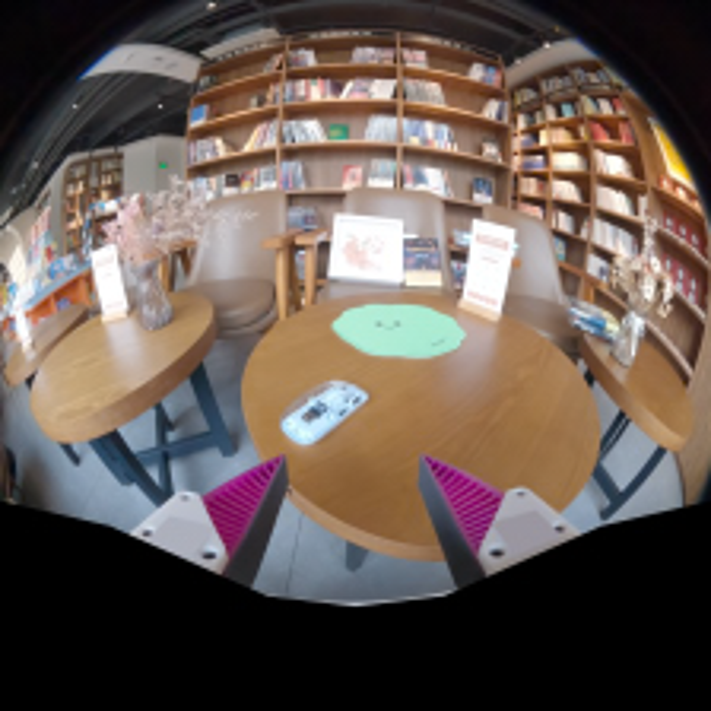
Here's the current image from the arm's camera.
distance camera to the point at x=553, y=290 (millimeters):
1111
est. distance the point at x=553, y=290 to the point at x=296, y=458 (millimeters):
1420
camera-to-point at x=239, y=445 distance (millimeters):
882
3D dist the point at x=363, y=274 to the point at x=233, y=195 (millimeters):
777
